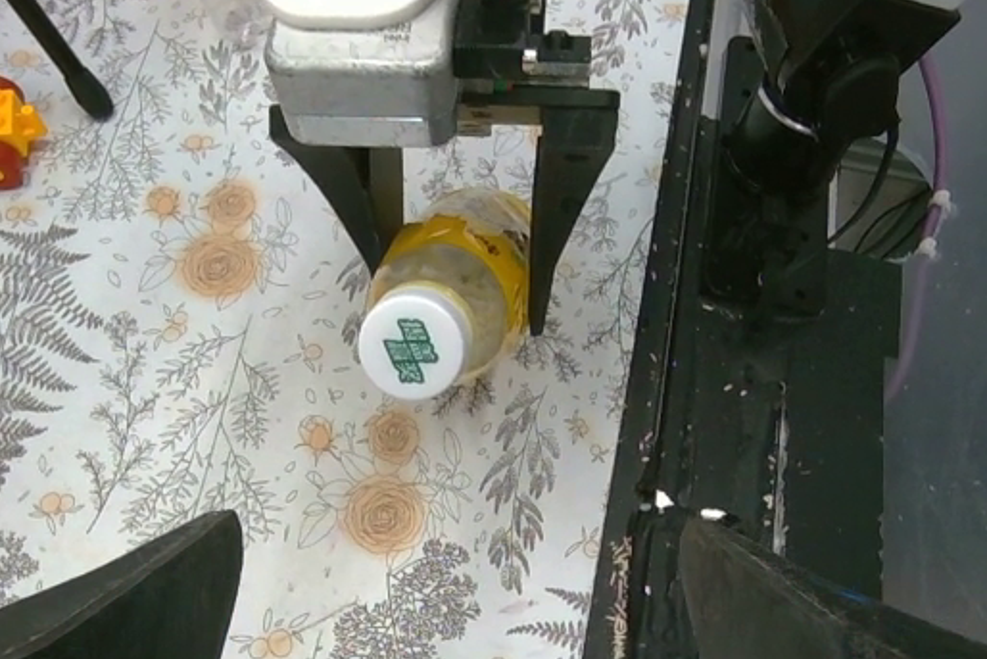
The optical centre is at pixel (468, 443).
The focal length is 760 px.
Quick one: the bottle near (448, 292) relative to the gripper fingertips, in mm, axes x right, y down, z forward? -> (-4, -58, 54)
